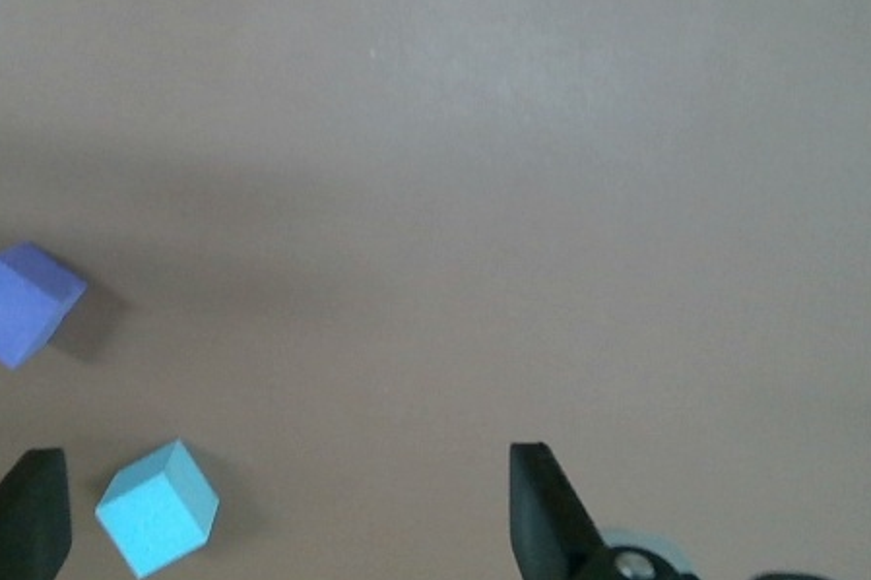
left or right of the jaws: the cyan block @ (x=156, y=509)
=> left
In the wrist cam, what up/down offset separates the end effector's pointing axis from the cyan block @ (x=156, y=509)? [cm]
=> down: 21.7 cm
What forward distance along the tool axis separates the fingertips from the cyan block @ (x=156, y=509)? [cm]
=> 35.1 cm
